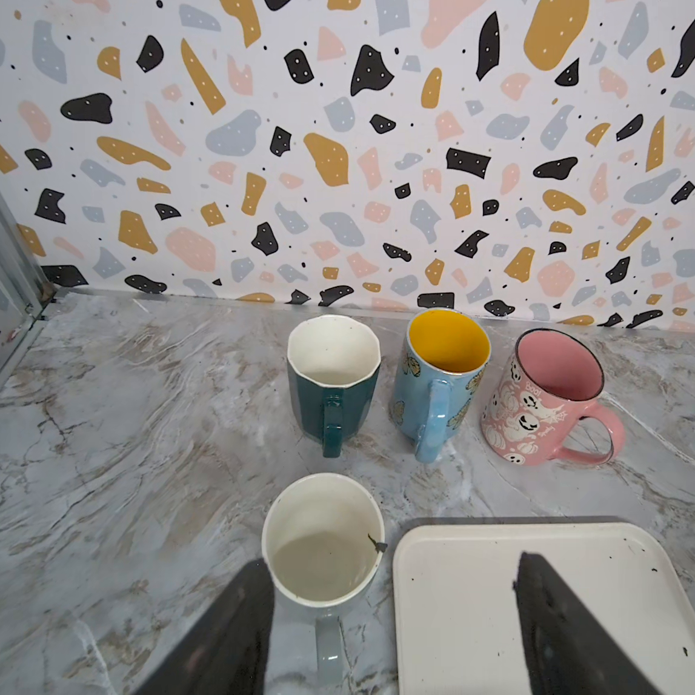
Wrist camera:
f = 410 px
Would you say the dark green mug located at (334,348) is wider than 10 centimeters?

no

What's the physical length of the dark green mug located at (334,348)? No need to be exact.

My estimate is 12 centimeters.

